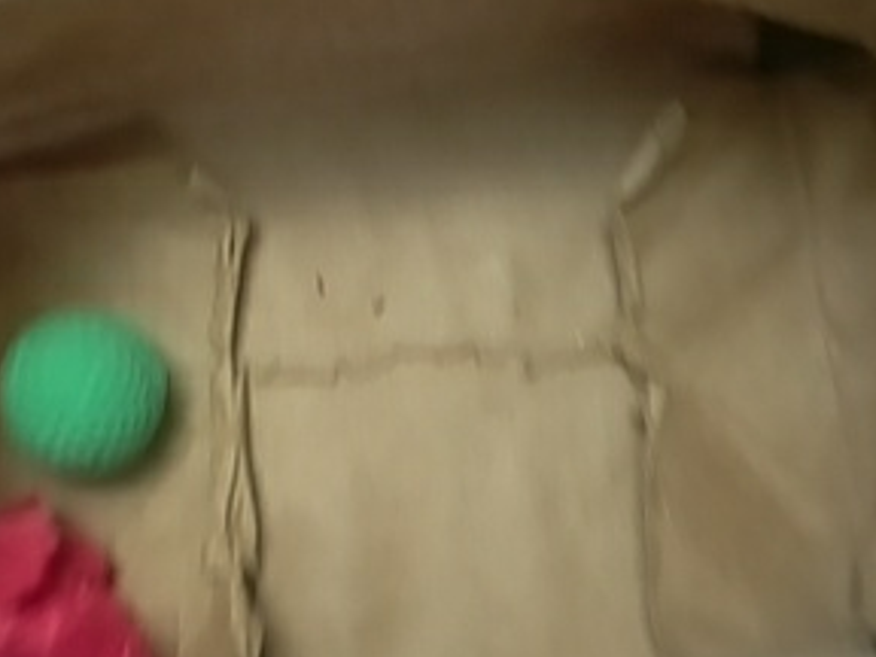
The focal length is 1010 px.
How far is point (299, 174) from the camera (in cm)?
26.7
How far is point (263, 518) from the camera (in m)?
0.264
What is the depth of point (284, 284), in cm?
26.7
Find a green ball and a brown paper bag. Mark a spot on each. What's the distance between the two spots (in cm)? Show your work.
Green ball: at (83, 384), depth ~ 23.7 cm
Brown paper bag: at (631, 247), depth ~ 25.6 cm
Difference in the image plane ~ 14.0 cm
Depth difference = 25.6 - 23.7 = 1.9 cm
Total distance = sqrt(difference in the image plane**2 + depth difference**2) = sqrt(14.0**2 + 1.9**2) = 14.1 cm
